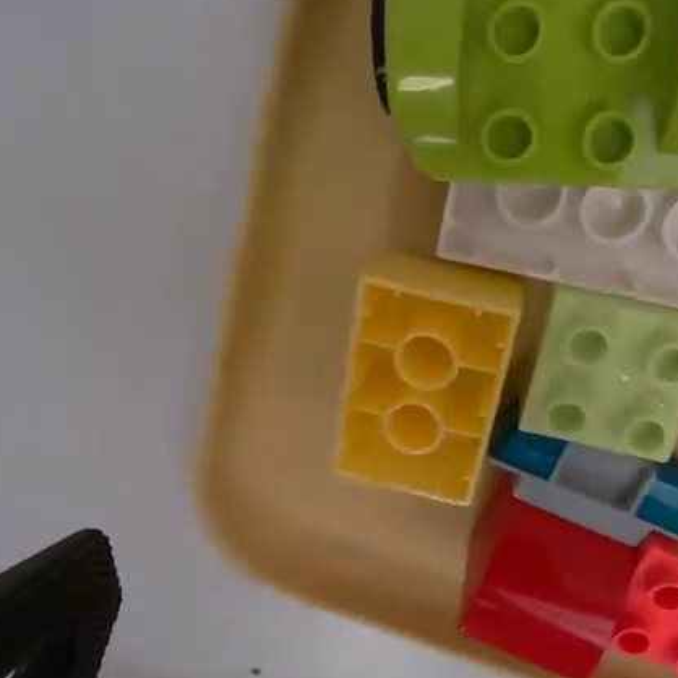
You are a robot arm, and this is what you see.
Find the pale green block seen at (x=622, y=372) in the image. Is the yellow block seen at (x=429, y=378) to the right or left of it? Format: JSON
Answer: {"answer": "left"}
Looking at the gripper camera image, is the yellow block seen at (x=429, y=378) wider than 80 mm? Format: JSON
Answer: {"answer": false}
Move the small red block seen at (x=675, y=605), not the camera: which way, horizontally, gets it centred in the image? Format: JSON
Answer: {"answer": "left"}
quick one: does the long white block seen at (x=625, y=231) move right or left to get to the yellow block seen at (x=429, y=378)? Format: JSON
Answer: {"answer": "left"}
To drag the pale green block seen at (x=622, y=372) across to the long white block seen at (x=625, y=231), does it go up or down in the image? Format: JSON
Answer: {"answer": "up"}
